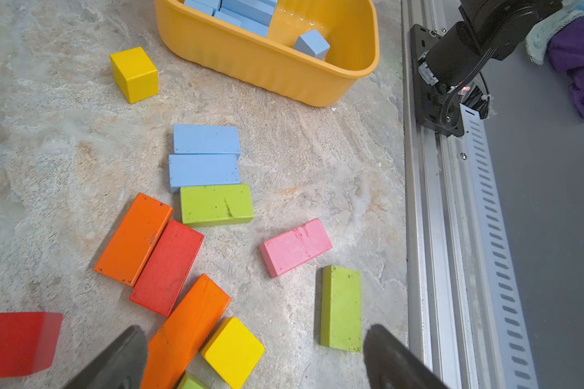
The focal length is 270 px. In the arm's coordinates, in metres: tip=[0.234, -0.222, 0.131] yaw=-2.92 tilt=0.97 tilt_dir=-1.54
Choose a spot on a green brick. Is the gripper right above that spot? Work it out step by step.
Green brick: at (215, 205)
Going straight down, the gripper lands at: (221, 330)
Offset right in the picture ≈ -0.008 m
Offset up in the picture ≈ 0.083 m
Picture right, in the arm's axes = (cos(yaw), sin(yaw)) = (cos(-2.92), sin(-2.92)) = (-0.976, -0.220)
Picture up, in the arm's axes = (-sin(yaw), cos(yaw)) = (0.220, -0.976)
Move = offset right × picture right + offset up × picture up = -0.008 × (-0.976, -0.220) + 0.083 × (0.220, -0.976) = (0.026, -0.079) m
New position = tip + move = (0.234, -0.222) + (0.026, -0.079) = (0.260, -0.301) m
Length of the move = √(0.026² + (-0.079)²) = 0.083 m
Lined up (within 0.02 m)? 0.083 ≥ 0.02, so no
